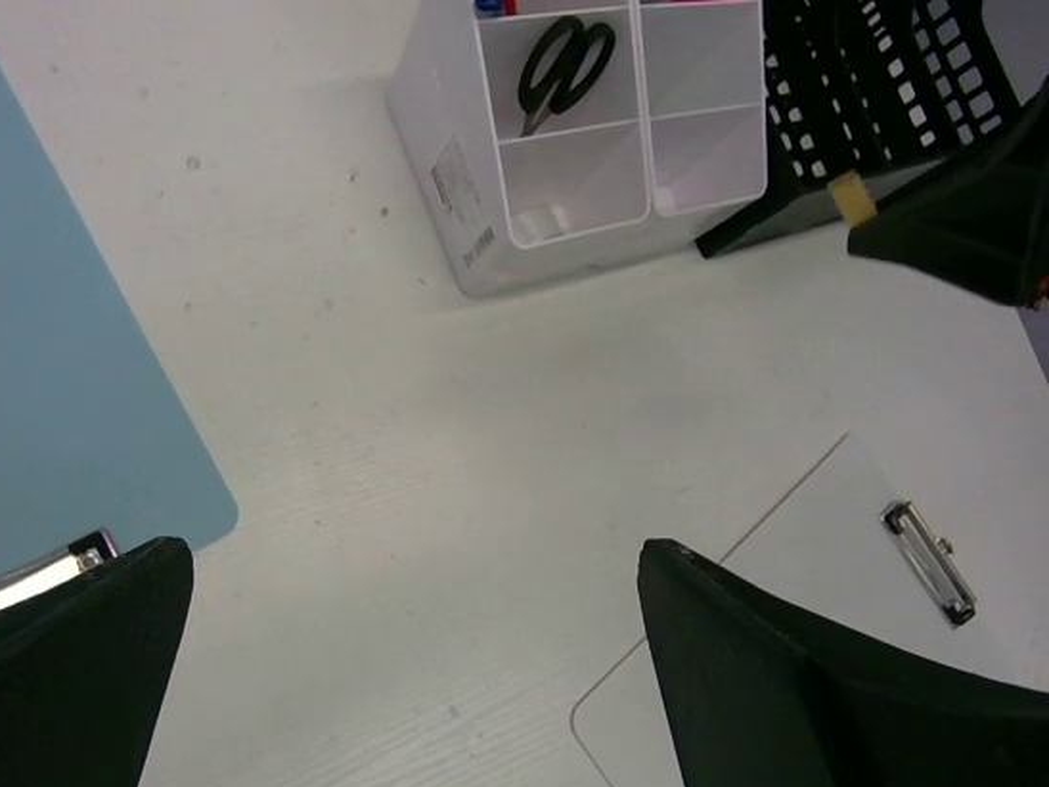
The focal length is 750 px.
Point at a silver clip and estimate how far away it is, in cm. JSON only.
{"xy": [927, 554], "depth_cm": 53.7}
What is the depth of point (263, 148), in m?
0.421
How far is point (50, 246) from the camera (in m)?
0.371
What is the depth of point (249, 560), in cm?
37.5
